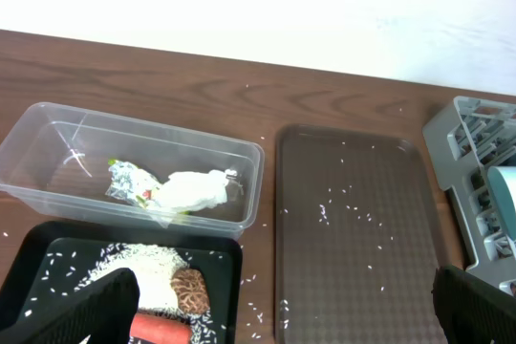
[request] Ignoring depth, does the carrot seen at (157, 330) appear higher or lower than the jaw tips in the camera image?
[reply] The carrot seen at (157, 330) is lower in the camera image.
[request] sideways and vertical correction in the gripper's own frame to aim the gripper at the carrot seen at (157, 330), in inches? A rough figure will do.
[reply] Move 6 inches to the left and 10 inches down.
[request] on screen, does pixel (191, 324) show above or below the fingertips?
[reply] In the picture, pixel (191, 324) is below the fingertips.
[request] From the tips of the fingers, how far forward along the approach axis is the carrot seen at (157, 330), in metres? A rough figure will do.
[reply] Approximately 0.17 metres.
